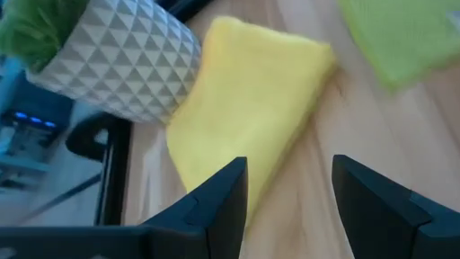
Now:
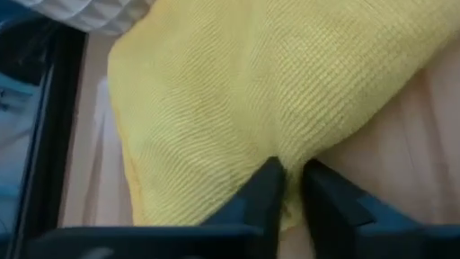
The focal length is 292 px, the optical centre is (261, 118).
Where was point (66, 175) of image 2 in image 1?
[125, 216]
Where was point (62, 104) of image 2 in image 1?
[120, 170]
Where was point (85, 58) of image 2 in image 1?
[136, 138]
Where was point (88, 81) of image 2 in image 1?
[139, 153]
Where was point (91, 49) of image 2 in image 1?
[139, 133]
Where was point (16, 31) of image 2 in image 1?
[89, 124]
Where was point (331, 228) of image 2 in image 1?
on the gripper
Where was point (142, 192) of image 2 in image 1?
hidden
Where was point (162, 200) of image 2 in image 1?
hidden
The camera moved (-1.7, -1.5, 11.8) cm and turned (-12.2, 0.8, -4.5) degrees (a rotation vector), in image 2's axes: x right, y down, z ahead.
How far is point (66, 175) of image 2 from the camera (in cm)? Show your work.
In image 1: (125, 216)
Lens distortion: small
With the camera's turn undone = (125, 216) rotated by (12.2, -0.8, 4.5) degrees = (121, 140)
Disparity in x = 121 - 66 = 55 px
Pixels from centre = 121 - 261 = -140 px
Depth = (focal length * move right - pixels from centre * move ahead) / disparity = (292 * (-1.7) - (-140) * 11.8) / 55 = (-496.4 - (-1652)) / 55 = 1155.6 / 55 = 21.0 cm
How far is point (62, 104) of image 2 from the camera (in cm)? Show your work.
In image 1: (120, 170)
Lens distortion: small
With the camera's turn undone = (120, 170) rotated by (12.2, -0.8, 4.5) degrees = (115, 96)
Disparity in x = 115 - 62 = 53 px
Pixels from centre = 115 - 261 = -146 px
Depth = (focal length * move right - pixels from centre * move ahead) / disparity = (292 * (-1.7) - (-146) * 11.8) / 53 = (-496.4 - (-1722.8)) / 53 = 1226.4 / 53 = 23.1 cm
